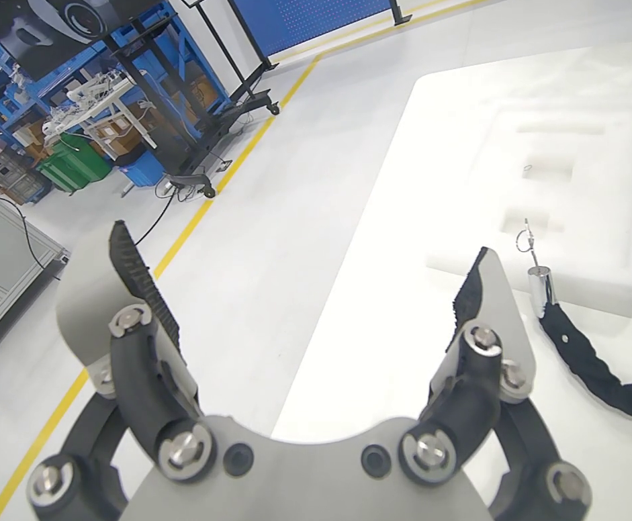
Depth-wise, the spot at pixel column 190, row 163 exceeds the spot at pixel column 619, row 133 by 1.87 m.
The distance from the spot at pixel column 569, row 290 to the spot at pixel column 573, row 463 is 0.14 m.
The spot at pixel column 321, row 301 appears at a camera distance of 1.24 m.
